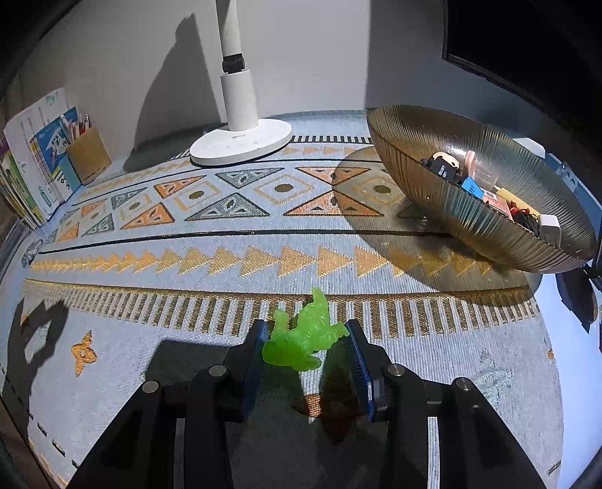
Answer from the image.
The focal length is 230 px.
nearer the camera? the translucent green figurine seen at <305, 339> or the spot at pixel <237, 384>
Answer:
the spot at pixel <237, 384>
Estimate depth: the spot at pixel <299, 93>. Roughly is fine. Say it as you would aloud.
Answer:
three hundred twenty-two millimetres
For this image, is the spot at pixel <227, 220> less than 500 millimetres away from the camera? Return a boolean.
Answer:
true
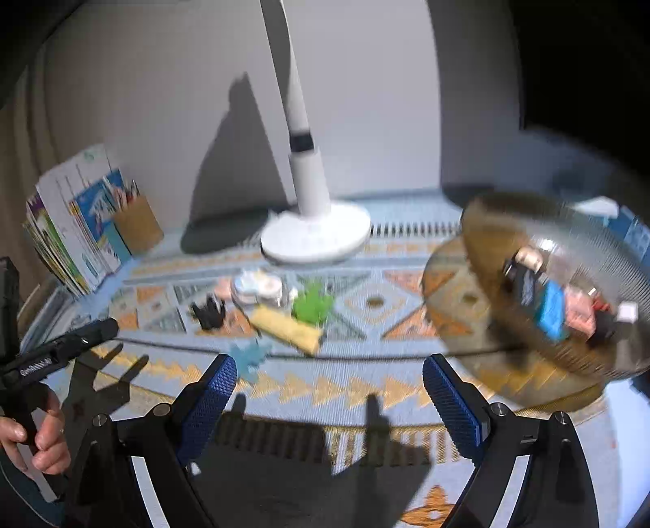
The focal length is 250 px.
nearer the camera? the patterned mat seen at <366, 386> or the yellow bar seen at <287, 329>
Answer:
the patterned mat
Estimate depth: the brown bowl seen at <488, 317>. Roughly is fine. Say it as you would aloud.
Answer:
two hundred three millimetres
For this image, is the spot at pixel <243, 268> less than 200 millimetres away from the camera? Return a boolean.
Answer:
false
